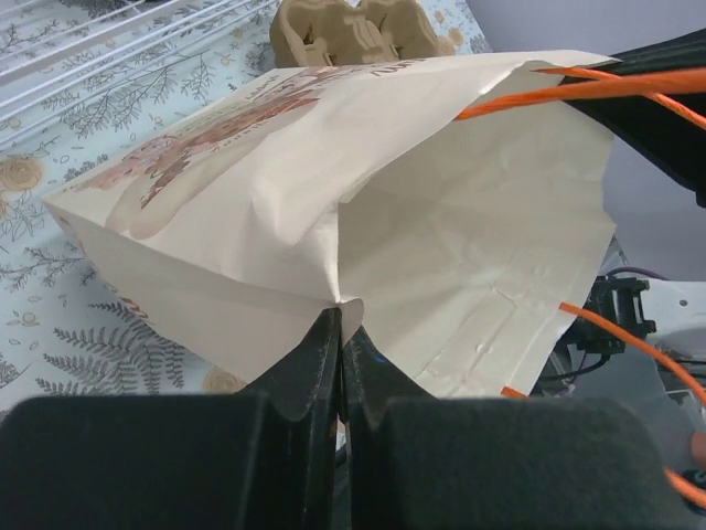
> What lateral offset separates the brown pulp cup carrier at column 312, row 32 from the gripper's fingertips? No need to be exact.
Left: 4cm.
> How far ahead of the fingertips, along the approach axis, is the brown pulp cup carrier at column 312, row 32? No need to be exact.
41cm.
